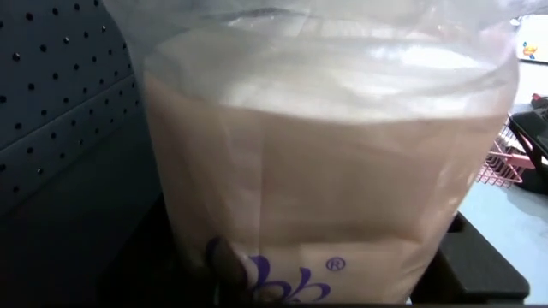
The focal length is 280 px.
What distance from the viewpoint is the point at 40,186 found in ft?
0.906
